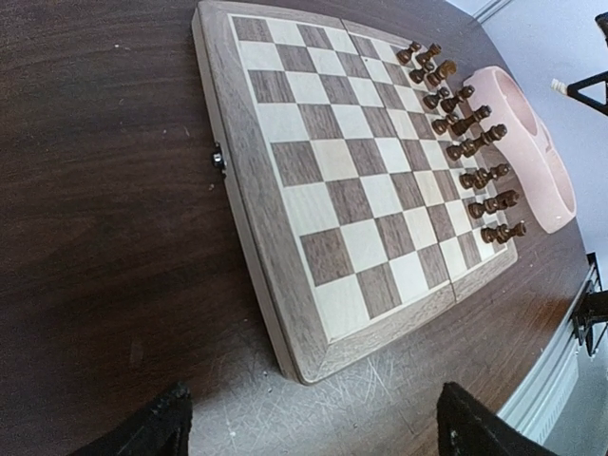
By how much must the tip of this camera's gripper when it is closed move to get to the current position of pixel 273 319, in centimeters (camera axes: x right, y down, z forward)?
(-2.3, -0.8, 7.9)

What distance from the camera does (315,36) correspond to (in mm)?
244

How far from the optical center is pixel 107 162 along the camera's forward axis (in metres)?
0.163

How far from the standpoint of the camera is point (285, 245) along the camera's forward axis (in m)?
0.179

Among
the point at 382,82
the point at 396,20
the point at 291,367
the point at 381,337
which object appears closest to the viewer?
the point at 291,367

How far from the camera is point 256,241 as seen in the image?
0.173 m

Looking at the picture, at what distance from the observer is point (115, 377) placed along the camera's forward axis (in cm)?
13.6

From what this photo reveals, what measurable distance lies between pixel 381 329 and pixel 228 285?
98 millimetres

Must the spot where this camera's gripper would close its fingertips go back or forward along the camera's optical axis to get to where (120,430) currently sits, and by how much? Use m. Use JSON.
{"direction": "back", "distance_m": 0.033}

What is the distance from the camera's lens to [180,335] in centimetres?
16.0

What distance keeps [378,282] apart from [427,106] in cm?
20.1

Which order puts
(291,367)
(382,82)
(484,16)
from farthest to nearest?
(484,16), (382,82), (291,367)

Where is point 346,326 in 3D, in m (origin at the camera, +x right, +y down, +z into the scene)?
(0.020, 0.052, 0.183)

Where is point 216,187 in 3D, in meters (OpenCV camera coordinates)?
(-0.061, -0.032, 0.194)

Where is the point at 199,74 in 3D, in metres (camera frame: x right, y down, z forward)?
(-0.085, -0.122, 0.208)

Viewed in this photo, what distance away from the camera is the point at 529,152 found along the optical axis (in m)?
0.396

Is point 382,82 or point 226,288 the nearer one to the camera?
point 226,288

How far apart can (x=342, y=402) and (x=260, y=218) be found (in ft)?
0.431

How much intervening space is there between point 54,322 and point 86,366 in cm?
2.9

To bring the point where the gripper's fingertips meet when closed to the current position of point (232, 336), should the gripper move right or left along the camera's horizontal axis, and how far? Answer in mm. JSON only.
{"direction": "left", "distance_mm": 47}

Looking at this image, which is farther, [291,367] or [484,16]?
[484,16]

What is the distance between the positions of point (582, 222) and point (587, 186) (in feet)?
0.294

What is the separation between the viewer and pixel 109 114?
16.9 cm

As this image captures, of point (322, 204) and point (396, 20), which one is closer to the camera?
point (322, 204)

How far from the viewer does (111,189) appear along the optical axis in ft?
0.527

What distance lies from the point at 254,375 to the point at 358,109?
207mm

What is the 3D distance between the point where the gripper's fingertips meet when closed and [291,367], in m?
0.077
